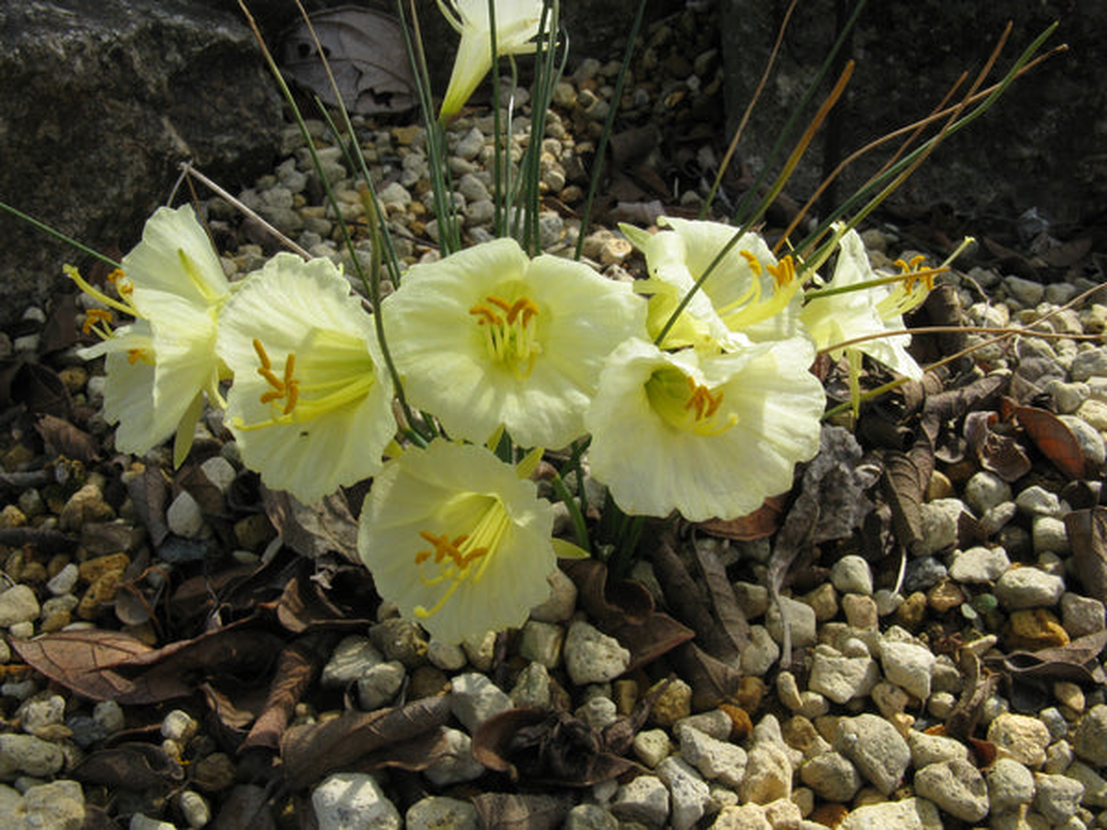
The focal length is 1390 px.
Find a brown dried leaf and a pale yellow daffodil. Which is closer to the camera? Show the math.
Brown dried leaf: pixel (358, 738), depth ≈ 21.9 cm
Pale yellow daffodil: pixel (161, 334), depth ≈ 18.7 cm
Comparison: 18.7 < 21.9
Answer: pale yellow daffodil
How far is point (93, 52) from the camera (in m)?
0.301
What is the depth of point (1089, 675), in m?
0.245
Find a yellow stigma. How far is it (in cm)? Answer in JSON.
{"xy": [462, 550], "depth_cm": 19.5}
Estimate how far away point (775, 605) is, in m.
0.251
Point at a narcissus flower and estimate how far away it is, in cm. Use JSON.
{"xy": [508, 340], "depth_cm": 18.8}
